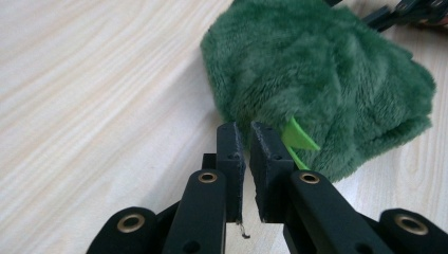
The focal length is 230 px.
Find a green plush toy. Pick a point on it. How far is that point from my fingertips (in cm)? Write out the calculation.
Where the fingertips would meet: at (243, 142), depth ≈ 11.4 cm
Green plush toy: at (310, 76), depth ≈ 12.3 cm
Forward = object depth − fingertip depth = 12.3 − 11.4 = 0.9 cm
Right of the fingertips ≈ 3.7 cm
Down from the fingertips ≈ -3.5 cm
Straight-line distance = √(forward² + right² + down²) = √(0.9² + 3.7² + (-3.5)²) = 5.2 cm
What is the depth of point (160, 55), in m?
0.213
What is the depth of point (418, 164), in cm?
18.0
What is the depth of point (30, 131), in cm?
16.5
